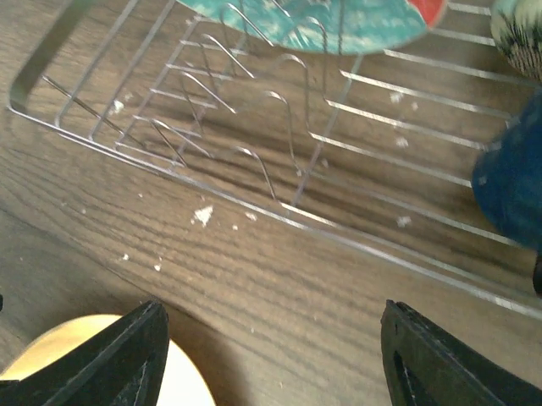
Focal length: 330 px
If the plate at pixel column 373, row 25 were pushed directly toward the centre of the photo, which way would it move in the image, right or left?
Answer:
left
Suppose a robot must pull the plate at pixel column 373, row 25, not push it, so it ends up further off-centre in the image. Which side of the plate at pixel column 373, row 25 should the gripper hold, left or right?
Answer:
right
